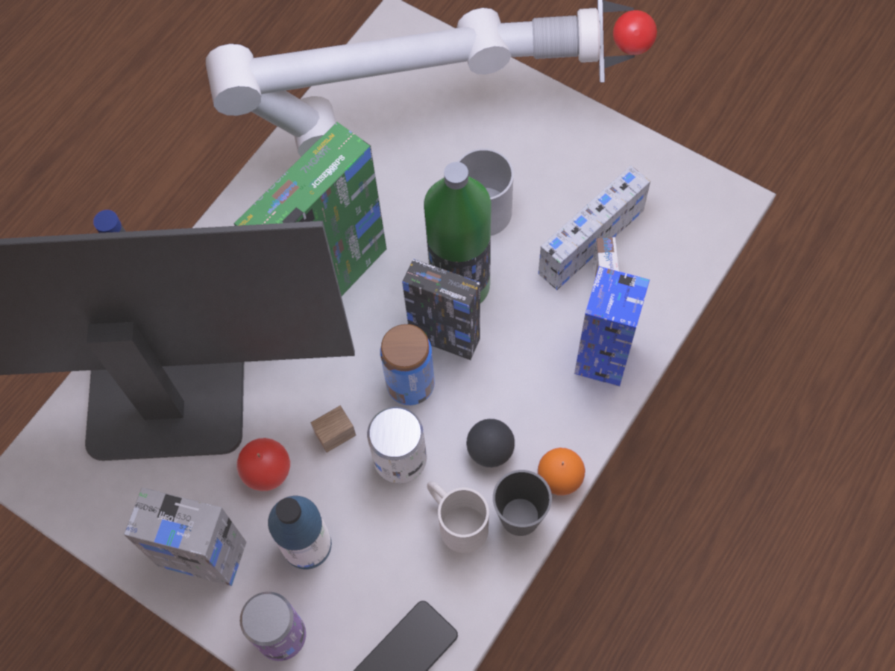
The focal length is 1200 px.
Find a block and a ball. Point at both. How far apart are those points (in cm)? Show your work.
Block: at (333, 429), depth ≈ 164.4 cm
Ball: at (490, 443), depth ≈ 160.3 cm
Gap across the image ≈ 21.3 cm
Depth gap = 164.4 - 160.3 = 4.1 cm
Straight-line distance = √(gap across the image² + depth gap²) = √(21.3² + 4.1²) = 21.7 cm
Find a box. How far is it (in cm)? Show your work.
Pixel: (610, 325)
Opposite edges: (584, 318), (634, 333)
Size in pixels = √((634 - 584)² + (333 - 318)²) = 52 px
True size ≈ 6.6 cm
Distance = focal length · true size / size in pixels = 1200 · 6.6 / 52 = 152.3 cm
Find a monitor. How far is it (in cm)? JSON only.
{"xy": [168, 320], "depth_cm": 145.8}
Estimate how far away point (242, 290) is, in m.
1.39
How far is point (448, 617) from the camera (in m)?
1.57
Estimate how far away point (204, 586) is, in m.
1.60
